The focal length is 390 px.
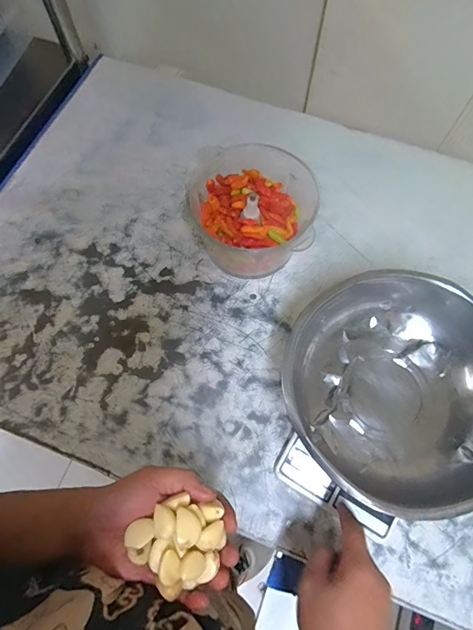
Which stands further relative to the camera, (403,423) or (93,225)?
(93,225)

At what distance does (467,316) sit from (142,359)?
16.29 inches

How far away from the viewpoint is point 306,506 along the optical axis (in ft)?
1.583

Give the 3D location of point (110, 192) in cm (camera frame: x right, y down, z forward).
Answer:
(-20.7, -20.1, 64.7)

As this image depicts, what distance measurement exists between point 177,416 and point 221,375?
3.11 inches

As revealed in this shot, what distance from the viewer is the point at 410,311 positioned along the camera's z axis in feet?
1.638

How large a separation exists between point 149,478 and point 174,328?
9.76 inches

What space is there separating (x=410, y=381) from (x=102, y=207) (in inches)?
20.72

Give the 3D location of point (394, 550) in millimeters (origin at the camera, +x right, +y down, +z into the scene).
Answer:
(189, 281, 471)

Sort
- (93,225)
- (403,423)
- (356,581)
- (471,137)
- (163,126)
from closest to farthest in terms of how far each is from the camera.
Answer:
(356,581), (403,423), (93,225), (163,126), (471,137)

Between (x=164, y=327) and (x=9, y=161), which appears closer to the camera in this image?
(x=164, y=327)

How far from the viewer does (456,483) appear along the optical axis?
43.4cm

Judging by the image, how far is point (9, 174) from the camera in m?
0.661

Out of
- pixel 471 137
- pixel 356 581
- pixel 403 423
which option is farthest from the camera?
pixel 471 137

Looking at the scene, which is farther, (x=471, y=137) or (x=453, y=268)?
(x=471, y=137)

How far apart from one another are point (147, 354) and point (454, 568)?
1.512 ft

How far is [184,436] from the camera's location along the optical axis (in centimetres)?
51.4

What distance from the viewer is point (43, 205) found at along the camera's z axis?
25.02 inches

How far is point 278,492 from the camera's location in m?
0.492

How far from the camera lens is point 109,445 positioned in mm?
512

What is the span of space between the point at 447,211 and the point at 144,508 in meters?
0.614

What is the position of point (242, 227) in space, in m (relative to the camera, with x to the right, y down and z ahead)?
(0.008, -0.118, 0.535)

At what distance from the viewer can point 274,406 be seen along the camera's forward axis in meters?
0.528
